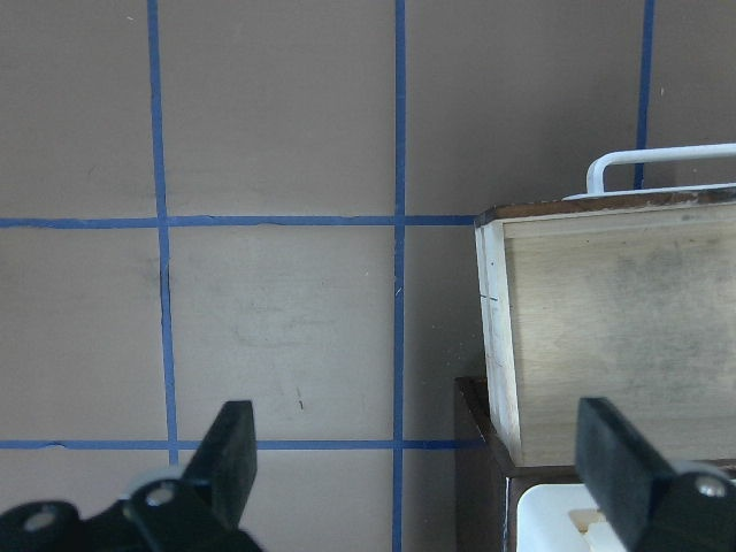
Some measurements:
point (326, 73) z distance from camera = 52.3 cm
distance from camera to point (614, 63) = 52.4 cm
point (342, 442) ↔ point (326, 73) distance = 37.6 cm
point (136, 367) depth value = 55.6 cm
